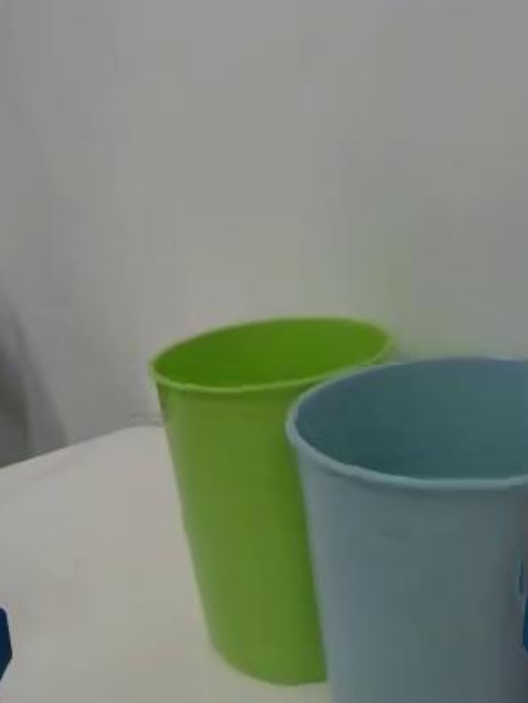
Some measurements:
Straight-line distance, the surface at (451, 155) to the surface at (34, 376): 51.5 in.
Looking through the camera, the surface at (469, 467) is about 15.9 in away.
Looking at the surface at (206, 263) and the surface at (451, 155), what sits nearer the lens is the surface at (451, 155).
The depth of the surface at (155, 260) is 33.0 in.
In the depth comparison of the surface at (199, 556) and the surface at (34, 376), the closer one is the surface at (199, 556).
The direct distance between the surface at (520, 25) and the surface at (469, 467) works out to 9.4 in.
